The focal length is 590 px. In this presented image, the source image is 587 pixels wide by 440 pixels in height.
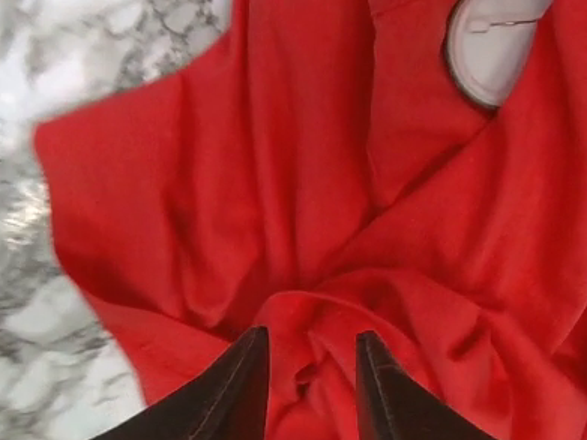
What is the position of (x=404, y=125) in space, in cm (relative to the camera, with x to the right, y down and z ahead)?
(3.6, -3.0, 19.1)

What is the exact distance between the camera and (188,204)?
213mm

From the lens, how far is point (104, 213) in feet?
0.691

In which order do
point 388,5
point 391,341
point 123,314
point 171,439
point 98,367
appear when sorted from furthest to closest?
point 98,367 > point 123,314 > point 391,341 > point 388,5 > point 171,439

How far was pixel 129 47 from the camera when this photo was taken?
20.7cm

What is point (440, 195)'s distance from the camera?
206 mm

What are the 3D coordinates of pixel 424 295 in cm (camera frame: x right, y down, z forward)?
(4.4, 2.5, 19.3)

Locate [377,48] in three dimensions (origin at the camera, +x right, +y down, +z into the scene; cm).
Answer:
(2.5, -5.0, 17.5)

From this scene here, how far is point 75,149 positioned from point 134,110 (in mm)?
24

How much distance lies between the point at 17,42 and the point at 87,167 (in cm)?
4.5

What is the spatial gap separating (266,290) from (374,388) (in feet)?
0.418

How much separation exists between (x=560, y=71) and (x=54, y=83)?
0.166 meters

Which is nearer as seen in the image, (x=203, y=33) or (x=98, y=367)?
(x=203, y=33)

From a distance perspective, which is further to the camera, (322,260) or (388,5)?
(322,260)

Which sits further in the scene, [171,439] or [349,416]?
[349,416]

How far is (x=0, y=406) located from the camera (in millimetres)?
241

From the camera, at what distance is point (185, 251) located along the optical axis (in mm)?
219

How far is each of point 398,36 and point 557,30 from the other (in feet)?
0.162

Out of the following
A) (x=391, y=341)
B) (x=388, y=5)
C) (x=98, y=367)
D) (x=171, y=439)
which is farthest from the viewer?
(x=98, y=367)

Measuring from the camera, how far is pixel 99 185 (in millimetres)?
208

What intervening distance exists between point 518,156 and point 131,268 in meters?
0.141

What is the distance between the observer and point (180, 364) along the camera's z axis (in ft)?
0.760

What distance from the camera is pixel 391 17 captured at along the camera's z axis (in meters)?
0.173
